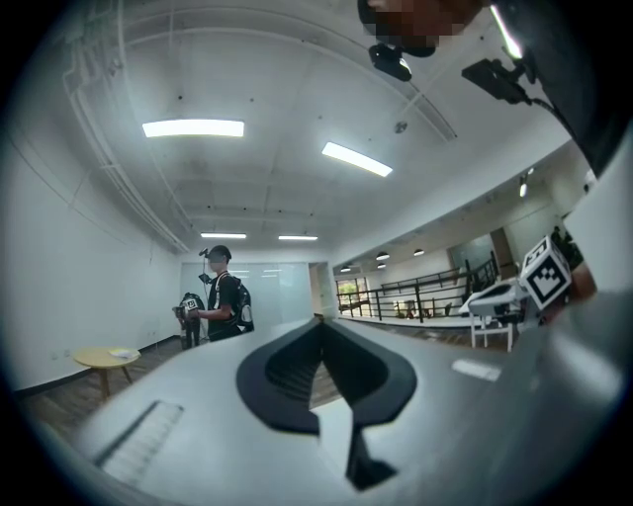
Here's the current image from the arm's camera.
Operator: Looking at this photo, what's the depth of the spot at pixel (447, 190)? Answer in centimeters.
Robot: 201.1 centimeters.
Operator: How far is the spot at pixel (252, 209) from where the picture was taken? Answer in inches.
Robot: 144.1 inches.
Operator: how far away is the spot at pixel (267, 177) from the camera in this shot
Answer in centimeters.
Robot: 272.5 centimeters.
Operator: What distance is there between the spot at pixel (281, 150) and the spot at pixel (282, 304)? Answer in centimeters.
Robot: 392.1 centimeters.
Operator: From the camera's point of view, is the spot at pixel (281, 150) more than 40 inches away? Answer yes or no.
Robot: Yes.
